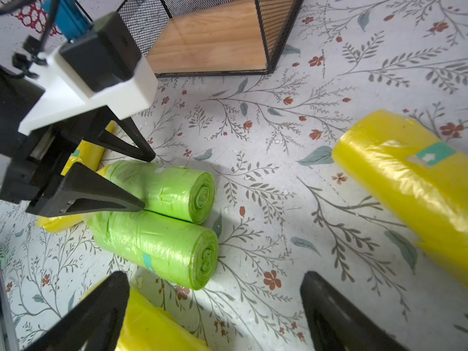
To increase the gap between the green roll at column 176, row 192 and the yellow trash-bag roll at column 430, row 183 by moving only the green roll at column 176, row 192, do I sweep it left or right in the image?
Left.
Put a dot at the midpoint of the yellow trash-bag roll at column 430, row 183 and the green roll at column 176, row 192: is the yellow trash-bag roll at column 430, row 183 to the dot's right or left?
Right.
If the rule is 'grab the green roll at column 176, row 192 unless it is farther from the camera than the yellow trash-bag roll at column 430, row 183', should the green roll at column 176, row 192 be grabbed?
No.
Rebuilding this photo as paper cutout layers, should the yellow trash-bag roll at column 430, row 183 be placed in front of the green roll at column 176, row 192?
Yes.
